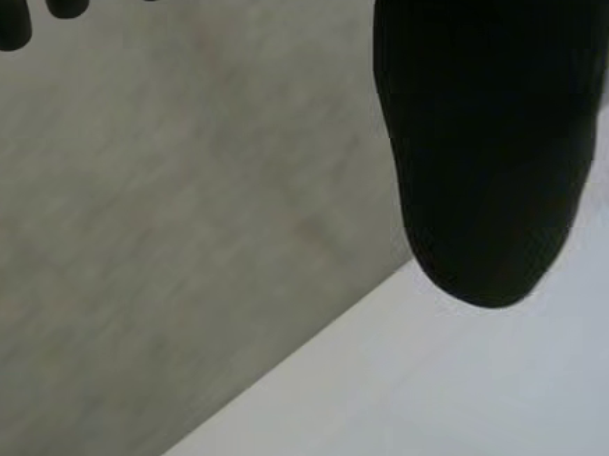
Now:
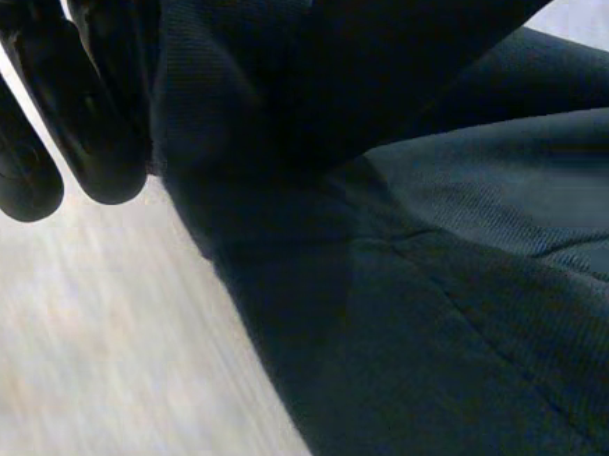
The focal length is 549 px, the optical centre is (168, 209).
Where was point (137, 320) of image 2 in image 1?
[96, 46]
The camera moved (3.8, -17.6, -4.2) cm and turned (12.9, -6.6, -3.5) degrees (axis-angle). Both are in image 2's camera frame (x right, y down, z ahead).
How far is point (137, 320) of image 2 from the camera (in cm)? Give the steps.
In image 1: (96, 46)
Lens distortion: small
With the camera's turn undone = (96, 46) rotated by (-12.9, 6.6, 3.5) degrees = (167, 173)
Disparity in y = 173 - 320 = -147 px
Pixels from centre = 173 - 209 = -36 px
Depth = (focal length * move down - pixels from centre * move ahead) / disparity = (549 * (-17.6) - (-36) * (-4.2)) / (-147) = (-9662.4 - 151.2) / (-147) = -9813.6 / (-147) = 66.8 cm
